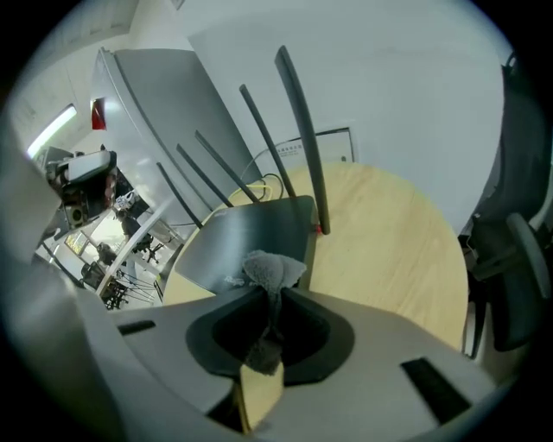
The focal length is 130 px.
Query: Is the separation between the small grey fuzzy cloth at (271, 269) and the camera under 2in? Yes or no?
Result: no
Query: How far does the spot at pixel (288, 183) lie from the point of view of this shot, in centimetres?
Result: 21.9cm
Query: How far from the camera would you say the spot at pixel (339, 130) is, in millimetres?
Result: 322mm
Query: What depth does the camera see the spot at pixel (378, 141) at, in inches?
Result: 11.2in
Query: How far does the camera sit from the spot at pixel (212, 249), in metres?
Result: 0.204m
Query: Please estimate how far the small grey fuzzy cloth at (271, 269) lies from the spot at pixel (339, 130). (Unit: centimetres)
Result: 42.2cm
